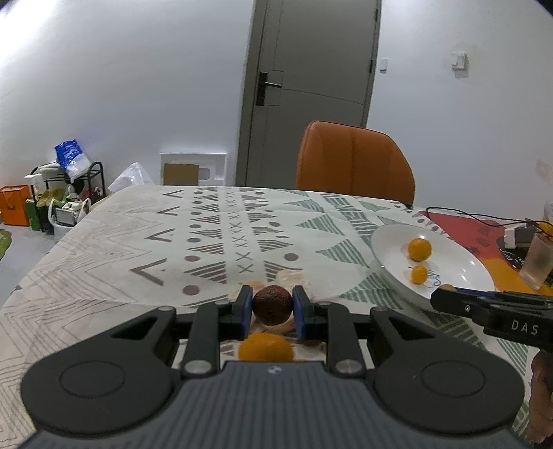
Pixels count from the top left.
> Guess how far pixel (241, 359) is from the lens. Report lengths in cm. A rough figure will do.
17 centimeters.
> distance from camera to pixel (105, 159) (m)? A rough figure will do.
1.50 meters.
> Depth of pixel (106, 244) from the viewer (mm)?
305 millimeters.
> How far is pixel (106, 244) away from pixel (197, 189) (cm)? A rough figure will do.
25 centimeters.
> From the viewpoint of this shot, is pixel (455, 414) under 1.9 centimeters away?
No.
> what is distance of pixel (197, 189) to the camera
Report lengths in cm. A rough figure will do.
52 centimeters.
